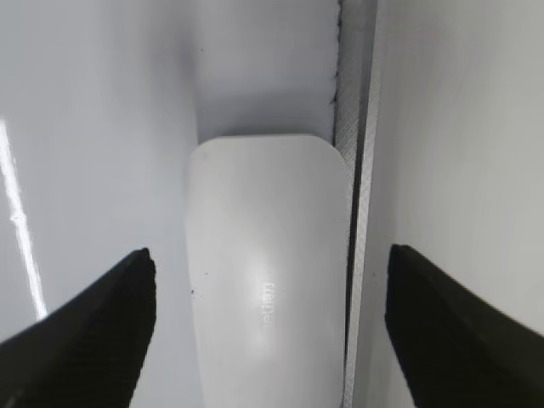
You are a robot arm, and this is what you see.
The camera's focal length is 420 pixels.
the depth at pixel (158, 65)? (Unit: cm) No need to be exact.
Estimated at 18 cm.
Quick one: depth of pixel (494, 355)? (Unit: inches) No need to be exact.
Roughly 3 in.
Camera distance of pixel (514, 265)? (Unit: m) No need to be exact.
0.21 m from the camera.
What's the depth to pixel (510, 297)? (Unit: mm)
Somewhere near 218 mm.
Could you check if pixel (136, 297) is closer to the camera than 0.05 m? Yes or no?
no
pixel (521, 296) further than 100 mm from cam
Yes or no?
yes
